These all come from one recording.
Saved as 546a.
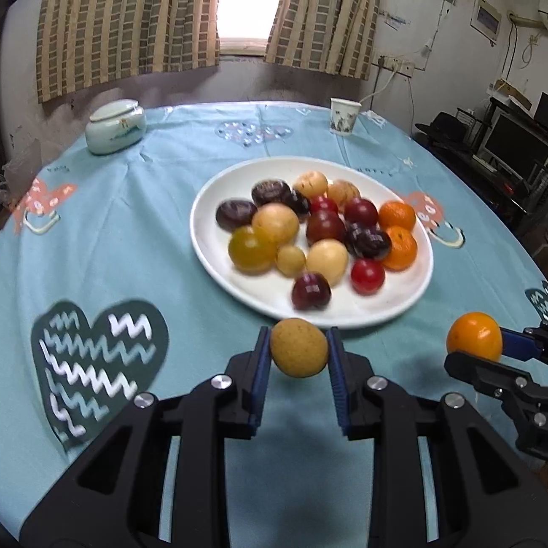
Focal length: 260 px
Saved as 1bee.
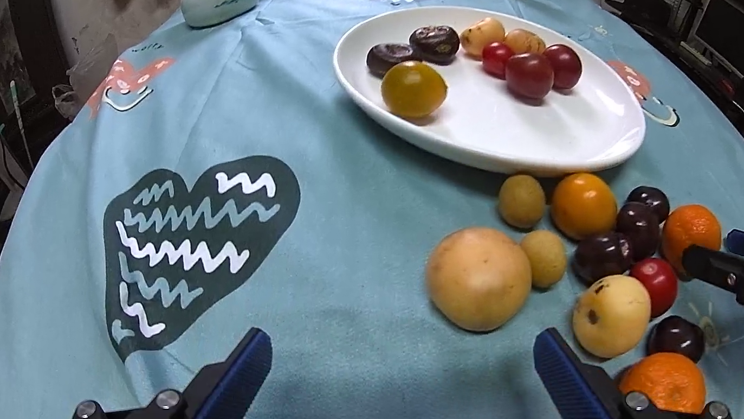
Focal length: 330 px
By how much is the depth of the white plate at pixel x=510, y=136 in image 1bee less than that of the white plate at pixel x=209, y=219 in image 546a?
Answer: 3.7 cm
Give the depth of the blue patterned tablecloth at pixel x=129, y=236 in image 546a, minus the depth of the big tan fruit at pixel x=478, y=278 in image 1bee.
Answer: 11.3 cm
